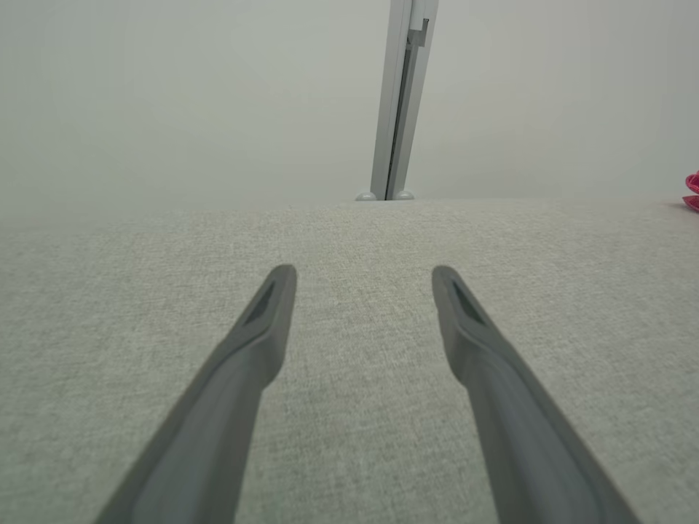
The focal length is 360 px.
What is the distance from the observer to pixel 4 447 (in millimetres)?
119

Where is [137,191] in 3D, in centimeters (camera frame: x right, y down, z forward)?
(-31.6, -10.6, 54.6)

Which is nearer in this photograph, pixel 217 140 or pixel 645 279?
pixel 645 279

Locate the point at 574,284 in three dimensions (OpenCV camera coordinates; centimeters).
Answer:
(13.8, 1.4, 20.8)

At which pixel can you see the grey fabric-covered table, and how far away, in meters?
[376,240], 0.247 meters

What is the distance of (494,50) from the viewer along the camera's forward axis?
1.715 ft

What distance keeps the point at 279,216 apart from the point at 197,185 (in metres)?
0.343

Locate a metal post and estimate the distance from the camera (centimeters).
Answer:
[401, 102], 56.1 centimeters

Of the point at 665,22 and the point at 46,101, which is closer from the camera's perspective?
the point at 46,101

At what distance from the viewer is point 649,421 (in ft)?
0.435

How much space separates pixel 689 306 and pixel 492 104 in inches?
18.81

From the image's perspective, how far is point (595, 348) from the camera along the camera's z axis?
0.164m

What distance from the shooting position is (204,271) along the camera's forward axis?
207 mm

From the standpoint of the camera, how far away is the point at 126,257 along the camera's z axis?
21.7 centimetres

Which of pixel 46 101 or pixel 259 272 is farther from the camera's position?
pixel 46 101

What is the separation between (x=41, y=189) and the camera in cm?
51.9

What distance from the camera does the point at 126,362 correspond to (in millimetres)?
151

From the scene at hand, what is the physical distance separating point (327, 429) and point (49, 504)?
84 mm

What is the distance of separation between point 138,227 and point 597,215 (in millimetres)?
383
